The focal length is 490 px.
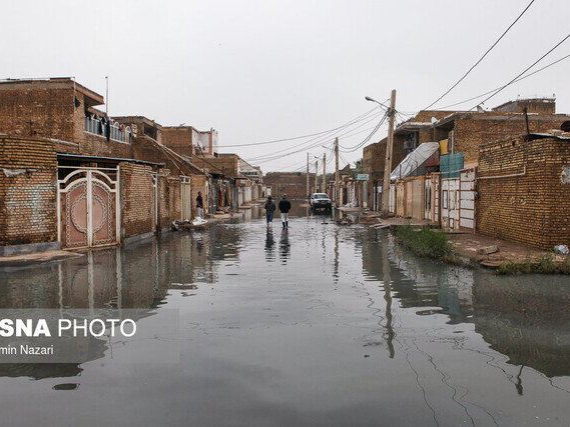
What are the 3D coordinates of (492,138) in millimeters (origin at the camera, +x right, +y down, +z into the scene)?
(12558, -4551, 29912)

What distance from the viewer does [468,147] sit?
2938cm

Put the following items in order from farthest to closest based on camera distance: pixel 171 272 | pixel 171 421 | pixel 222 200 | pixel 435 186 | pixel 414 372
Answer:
pixel 222 200 → pixel 435 186 → pixel 171 272 → pixel 414 372 → pixel 171 421

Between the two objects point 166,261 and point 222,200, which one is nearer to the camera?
point 166,261

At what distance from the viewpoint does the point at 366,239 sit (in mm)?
18588

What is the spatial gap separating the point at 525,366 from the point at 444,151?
26.1 m

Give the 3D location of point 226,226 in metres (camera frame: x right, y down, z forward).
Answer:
(-3.13, 0.70, 26.31)

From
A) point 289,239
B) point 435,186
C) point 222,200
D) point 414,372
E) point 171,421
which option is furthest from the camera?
point 222,200

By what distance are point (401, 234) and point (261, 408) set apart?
44.6ft

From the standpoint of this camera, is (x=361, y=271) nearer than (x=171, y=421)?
No

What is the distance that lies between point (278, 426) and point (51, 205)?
1191 centimetres

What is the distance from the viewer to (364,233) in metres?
21.2

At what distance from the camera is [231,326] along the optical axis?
6551mm

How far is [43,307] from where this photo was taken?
7.47 m

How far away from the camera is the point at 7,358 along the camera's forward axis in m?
5.27

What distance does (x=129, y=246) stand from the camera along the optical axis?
53.6 feet

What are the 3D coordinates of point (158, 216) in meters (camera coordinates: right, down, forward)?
(-5.47, 0.13, 21.13)

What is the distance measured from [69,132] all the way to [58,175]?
956 cm

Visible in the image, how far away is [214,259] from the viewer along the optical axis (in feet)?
43.0

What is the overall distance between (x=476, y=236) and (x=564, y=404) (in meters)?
13.6

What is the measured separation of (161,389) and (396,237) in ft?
51.9

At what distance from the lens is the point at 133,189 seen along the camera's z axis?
17548 mm
